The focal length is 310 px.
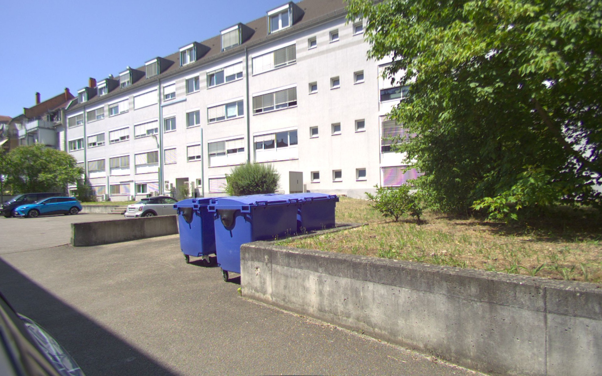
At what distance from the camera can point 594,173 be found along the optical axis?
4.47m

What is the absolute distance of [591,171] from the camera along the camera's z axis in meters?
5.13

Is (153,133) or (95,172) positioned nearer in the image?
(153,133)

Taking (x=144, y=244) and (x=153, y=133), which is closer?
(x=144, y=244)

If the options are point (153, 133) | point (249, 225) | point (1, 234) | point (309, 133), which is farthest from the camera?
point (153, 133)

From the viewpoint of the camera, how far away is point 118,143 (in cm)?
3587

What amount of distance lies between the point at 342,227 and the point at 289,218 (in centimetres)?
146

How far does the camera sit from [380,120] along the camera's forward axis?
19.3 metres

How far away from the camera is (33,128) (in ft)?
142

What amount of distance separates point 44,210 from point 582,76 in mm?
31033

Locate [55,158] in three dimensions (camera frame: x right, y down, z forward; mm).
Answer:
(-28205, -3235, 36720)

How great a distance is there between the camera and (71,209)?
25.9 metres

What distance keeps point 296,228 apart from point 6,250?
8.61 metres

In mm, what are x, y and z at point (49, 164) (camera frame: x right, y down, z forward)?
(-29364, -2650, 37231)

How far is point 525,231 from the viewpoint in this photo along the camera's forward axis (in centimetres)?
471

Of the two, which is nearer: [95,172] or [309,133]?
[309,133]

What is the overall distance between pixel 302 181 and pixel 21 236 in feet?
40.1

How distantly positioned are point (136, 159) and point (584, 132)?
118ft

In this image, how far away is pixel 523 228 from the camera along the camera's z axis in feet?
16.4

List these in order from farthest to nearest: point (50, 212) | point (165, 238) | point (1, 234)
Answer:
point (50, 212), point (1, 234), point (165, 238)

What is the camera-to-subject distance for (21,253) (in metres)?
7.87

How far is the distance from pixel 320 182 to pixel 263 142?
5938 millimetres

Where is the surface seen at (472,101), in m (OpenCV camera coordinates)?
(2.58, -1.22, 4.57)
